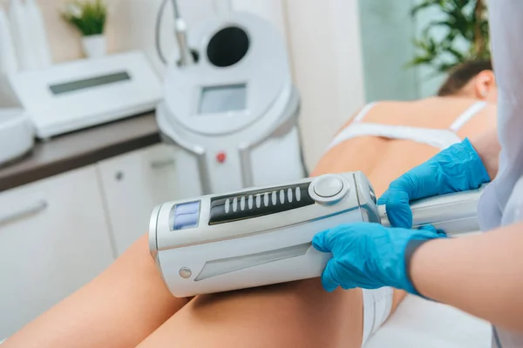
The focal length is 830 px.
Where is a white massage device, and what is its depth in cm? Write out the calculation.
Location: (275, 230)
Endpoints: (152, 253), (478, 196)
Span in pixels = sqrt((478 - 152)^2 + (253 - 196)^2) = 331 px
Actual span ≈ 45.0 cm
Distance from the camera = focal length * actual span / span in pixels = 830 * 45.0 / 331 = 112.8 cm
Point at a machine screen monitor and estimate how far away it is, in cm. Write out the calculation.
Location: (89, 83)
Endpoints: (50, 90), (130, 76)
Span in pixels = sqrt((130 - 50)^2 + (90 - 76)^2) = 81 px
Actual span ≈ 19.0 cm
Distance from the camera = focal length * actual span / span in pixels = 830 * 19.0 / 81 = 194.7 cm
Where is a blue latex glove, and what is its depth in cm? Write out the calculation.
Location: (368, 256)
Endpoints: (317, 249), (443, 237)
Span in pixels = sqrt((443 - 317)^2 + (249 - 237)^2) = 127 px
Actual span ≈ 16.2 cm
Distance from the camera = focal length * actual span / span in pixels = 830 * 16.2 / 127 = 105.9 cm
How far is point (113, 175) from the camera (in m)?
1.768
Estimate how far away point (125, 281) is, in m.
1.259
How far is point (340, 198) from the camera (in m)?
1.112
